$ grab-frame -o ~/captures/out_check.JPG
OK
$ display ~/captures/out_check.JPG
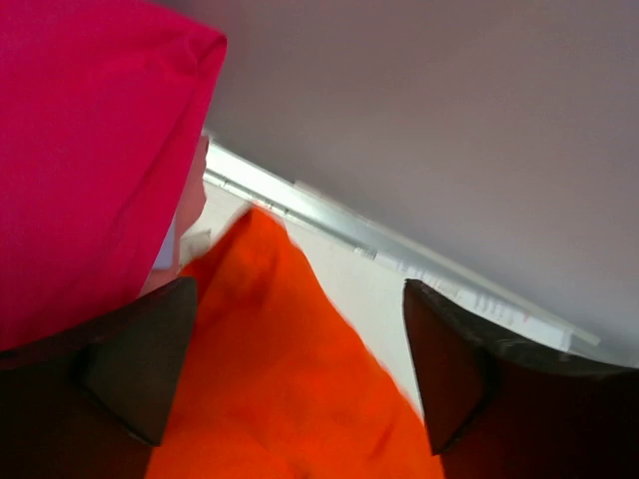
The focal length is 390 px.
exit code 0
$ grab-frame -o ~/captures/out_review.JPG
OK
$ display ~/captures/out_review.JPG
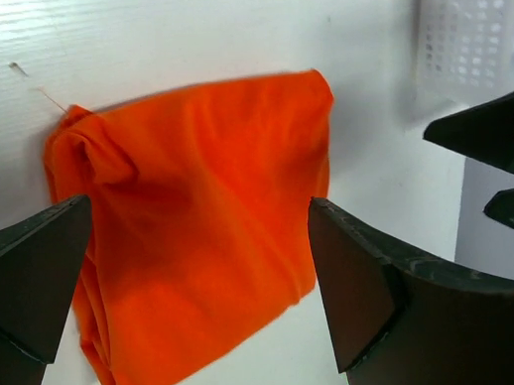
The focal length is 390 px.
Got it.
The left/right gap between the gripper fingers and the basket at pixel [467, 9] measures 25.1 centimetres right.
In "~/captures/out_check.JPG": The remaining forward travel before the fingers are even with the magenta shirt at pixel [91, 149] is 3.6 centimetres.
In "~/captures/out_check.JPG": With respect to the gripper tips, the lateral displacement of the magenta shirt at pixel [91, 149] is 7.7 centimetres left.
